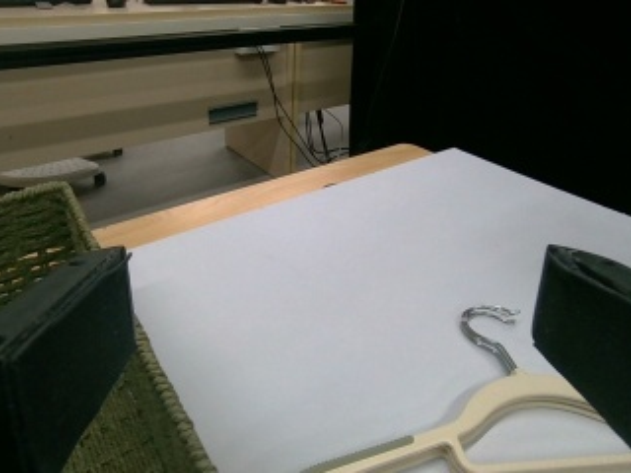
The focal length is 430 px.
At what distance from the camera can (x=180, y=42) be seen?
1.168 meters

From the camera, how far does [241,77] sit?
5.127 feet

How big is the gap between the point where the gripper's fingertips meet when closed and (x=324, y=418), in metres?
0.223

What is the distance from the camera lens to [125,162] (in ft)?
6.637

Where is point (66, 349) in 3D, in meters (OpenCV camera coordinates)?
(-0.039, 0.018, 0.065)

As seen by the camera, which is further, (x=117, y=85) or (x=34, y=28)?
(x=117, y=85)

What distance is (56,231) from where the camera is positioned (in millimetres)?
329

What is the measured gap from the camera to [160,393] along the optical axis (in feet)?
0.569

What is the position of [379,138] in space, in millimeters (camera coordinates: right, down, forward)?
(236, -364, 1615)

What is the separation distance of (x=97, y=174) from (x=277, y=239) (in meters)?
1.610

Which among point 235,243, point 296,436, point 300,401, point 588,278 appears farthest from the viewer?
point 235,243

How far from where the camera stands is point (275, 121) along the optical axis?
1.827 m

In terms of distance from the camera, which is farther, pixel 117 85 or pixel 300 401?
pixel 117 85

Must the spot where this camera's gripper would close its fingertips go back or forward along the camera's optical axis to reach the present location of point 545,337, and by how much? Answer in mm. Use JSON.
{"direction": "back", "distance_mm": 23}

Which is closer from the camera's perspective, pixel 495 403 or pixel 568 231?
pixel 495 403

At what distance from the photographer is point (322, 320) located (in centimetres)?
38.4

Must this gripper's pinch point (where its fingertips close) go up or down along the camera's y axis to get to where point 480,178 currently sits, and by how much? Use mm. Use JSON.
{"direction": "up", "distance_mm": 95}

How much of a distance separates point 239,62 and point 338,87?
46.7 centimetres

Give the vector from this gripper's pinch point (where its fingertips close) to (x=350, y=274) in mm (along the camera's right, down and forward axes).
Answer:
(32, 32, 328)

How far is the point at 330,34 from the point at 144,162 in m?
1.092

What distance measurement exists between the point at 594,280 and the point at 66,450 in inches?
3.68

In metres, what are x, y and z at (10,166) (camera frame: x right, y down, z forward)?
(-0.919, -0.212, 1.225)

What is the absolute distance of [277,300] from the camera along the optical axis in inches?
15.80

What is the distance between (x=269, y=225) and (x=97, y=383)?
0.439m

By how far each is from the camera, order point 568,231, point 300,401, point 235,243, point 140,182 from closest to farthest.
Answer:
point 300,401
point 235,243
point 568,231
point 140,182

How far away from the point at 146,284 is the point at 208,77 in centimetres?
125.6

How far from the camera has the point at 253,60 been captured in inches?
61.29
